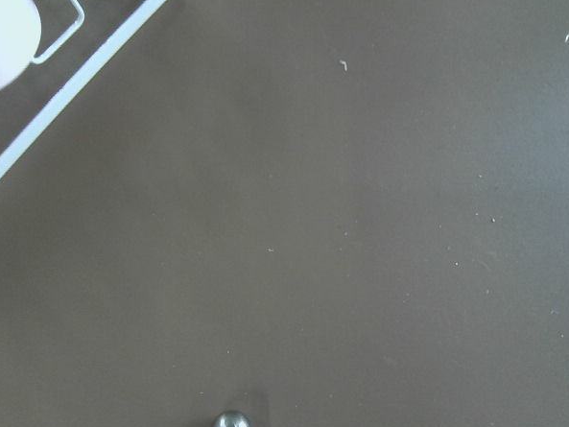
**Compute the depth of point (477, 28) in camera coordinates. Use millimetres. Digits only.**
327

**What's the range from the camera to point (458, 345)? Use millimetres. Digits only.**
294

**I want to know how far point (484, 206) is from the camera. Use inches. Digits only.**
12.2

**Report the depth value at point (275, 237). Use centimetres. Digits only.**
29.2

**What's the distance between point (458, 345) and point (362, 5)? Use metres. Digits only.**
0.246

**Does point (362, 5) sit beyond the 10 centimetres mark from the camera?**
Yes

